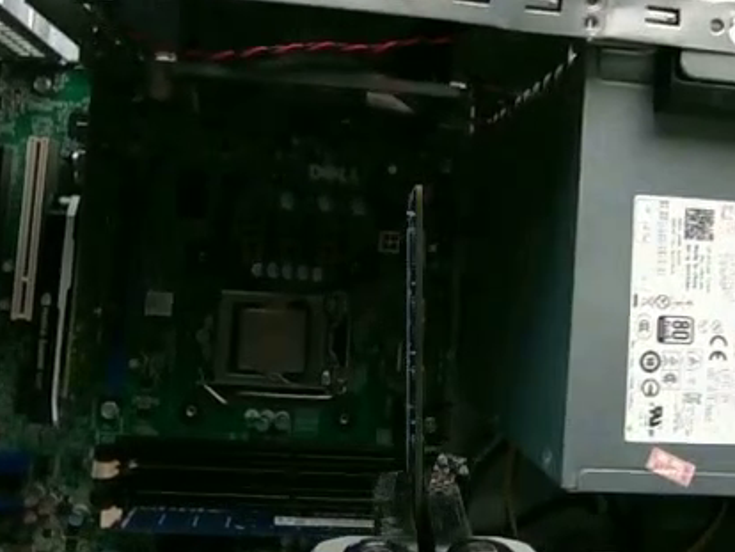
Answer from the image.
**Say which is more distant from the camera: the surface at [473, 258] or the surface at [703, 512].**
the surface at [473, 258]

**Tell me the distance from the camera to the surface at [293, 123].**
0.351m

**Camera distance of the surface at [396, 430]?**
0.360m

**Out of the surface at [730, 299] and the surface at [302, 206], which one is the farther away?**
the surface at [302, 206]

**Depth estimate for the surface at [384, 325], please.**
0.359m

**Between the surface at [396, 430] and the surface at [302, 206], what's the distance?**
0.122m

